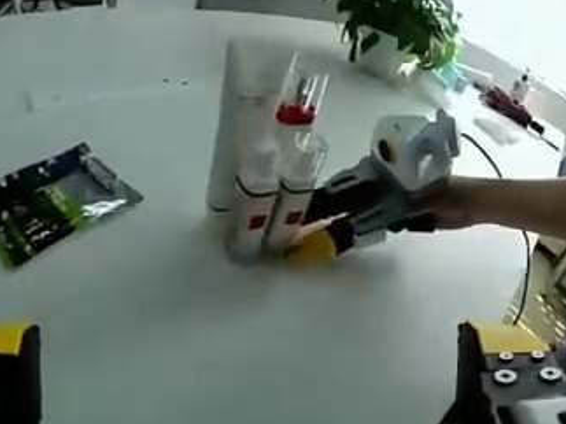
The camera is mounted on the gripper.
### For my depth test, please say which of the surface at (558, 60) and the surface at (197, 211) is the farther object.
The surface at (558, 60) lies farther out.

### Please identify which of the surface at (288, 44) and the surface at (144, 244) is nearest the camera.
That's the surface at (144, 244).

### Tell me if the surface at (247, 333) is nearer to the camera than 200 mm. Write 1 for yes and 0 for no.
0

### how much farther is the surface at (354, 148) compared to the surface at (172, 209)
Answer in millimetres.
Close to 212 mm.

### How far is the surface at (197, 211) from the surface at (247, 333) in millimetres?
Best guess: 144 mm.

